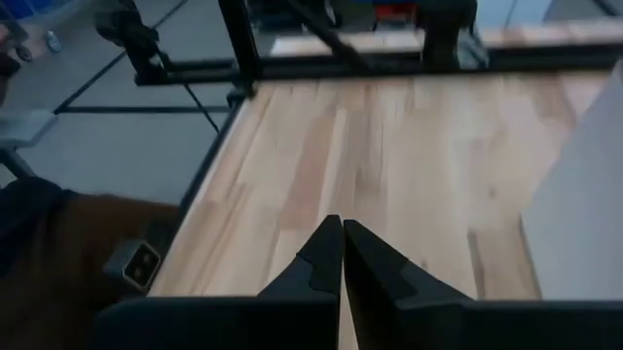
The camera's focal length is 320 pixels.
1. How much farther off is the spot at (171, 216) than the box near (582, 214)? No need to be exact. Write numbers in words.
One hundred eighty-nine millimetres
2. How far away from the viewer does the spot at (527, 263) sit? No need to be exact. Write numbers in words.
Three hundred thirty-three millimetres
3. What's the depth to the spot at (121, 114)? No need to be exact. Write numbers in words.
Two thousand fifty-two millimetres
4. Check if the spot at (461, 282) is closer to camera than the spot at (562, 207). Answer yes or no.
No
